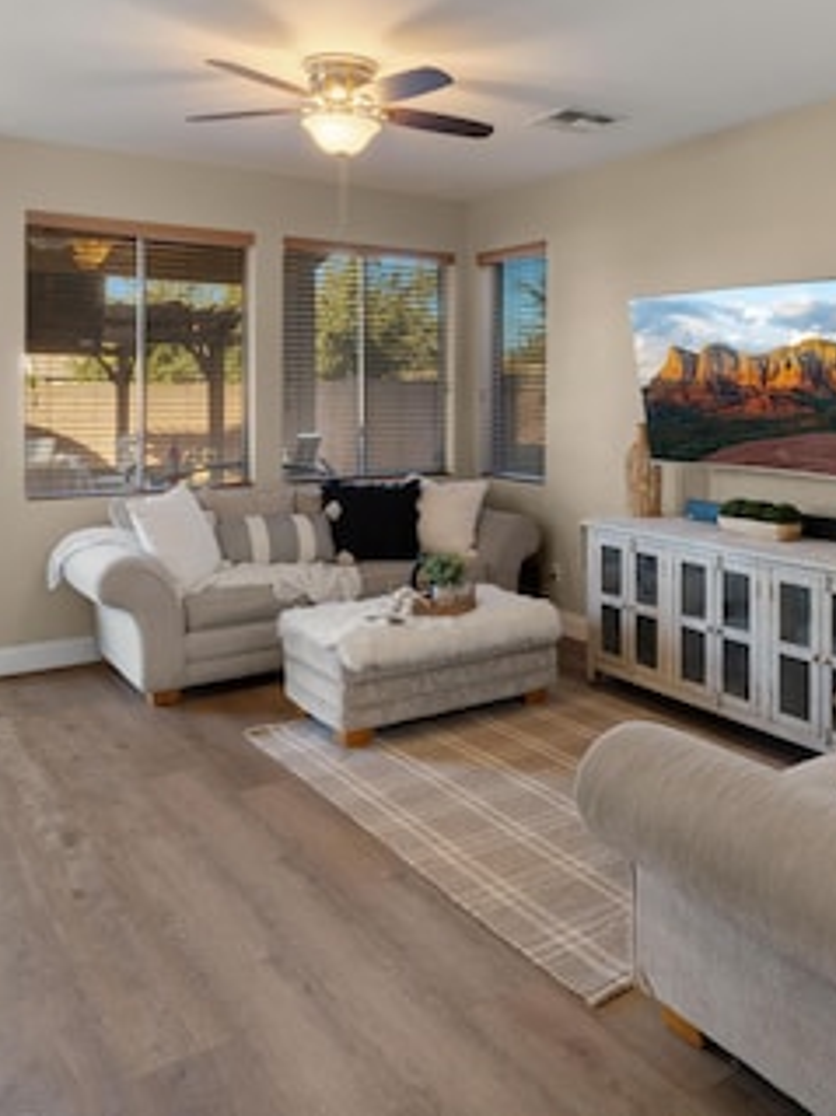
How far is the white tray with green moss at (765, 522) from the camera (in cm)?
453.9
